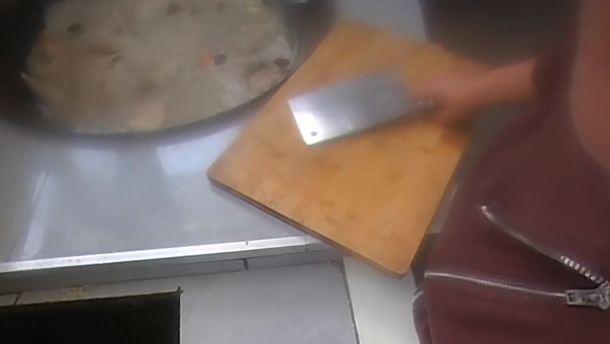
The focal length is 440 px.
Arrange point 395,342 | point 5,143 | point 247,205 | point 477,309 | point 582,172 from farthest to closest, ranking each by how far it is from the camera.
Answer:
point 5,143
point 247,205
point 395,342
point 477,309
point 582,172

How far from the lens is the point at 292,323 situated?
0.603 m

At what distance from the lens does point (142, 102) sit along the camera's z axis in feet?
3.651

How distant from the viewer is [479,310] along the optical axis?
0.284 meters

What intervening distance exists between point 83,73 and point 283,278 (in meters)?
0.753

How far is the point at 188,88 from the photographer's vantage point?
113.2cm

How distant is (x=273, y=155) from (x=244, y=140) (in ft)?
0.193

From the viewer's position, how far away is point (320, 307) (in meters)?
0.612

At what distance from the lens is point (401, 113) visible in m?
0.721

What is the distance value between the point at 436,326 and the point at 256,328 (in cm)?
33.2

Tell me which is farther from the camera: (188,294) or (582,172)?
(188,294)

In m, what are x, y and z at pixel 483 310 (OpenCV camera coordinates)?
(0.115, 0.089, 0.281)

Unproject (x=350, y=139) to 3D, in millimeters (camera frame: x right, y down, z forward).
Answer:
(73, -52, 700)

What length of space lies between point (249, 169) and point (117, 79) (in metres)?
0.587

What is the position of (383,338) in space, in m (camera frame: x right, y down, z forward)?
(0.104, 0.221, 0.581)

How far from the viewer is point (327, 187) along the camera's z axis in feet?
2.098

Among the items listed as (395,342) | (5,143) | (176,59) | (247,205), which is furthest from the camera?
(176,59)

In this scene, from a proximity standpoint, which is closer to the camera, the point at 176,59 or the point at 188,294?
the point at 188,294

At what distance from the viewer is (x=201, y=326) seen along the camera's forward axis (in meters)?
0.594

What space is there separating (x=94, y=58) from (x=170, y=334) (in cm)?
75.7

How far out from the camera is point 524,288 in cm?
26.5

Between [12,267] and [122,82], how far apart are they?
0.592 m

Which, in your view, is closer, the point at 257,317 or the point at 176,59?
the point at 257,317
